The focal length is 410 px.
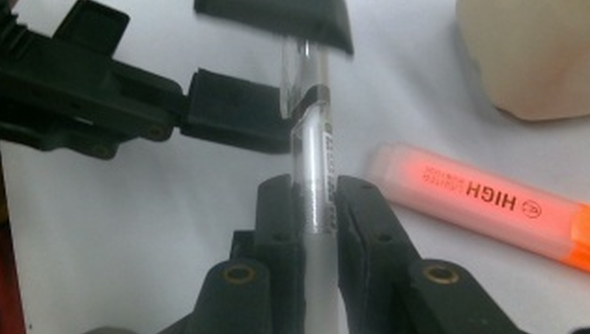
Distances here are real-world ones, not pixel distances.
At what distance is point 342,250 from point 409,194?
0.088 m

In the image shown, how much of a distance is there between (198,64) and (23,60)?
0.369 ft

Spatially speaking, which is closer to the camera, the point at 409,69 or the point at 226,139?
the point at 226,139

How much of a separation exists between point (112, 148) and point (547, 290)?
0.171 m

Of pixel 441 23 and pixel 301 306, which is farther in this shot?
pixel 441 23

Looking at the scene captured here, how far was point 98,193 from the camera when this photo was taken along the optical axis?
0.190m

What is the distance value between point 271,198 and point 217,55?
0.149m

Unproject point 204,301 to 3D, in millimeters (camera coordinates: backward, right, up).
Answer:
(-61, -14, -21)

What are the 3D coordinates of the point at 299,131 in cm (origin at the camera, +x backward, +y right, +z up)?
(-9.3, 0.1, 0.8)

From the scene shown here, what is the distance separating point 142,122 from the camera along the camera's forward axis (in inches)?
4.73

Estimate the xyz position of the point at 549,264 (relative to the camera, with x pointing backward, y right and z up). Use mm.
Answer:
(-165, 102, -39)

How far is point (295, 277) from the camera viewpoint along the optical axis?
0.247 ft

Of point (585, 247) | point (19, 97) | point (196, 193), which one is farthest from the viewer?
point (196, 193)

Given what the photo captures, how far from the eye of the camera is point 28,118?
12.0 centimetres

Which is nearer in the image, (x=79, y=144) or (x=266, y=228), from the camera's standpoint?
(x=266, y=228)

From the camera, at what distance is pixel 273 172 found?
0.620ft

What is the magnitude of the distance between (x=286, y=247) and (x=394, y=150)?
0.111m

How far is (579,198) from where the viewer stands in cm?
17.5

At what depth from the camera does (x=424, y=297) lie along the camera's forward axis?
6.3 cm

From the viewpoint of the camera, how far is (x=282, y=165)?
0.623ft

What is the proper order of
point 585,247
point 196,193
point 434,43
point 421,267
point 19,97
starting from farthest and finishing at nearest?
point 434,43
point 196,193
point 585,247
point 19,97
point 421,267

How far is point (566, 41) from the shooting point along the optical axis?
13.9 cm

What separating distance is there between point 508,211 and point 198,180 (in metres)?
0.132
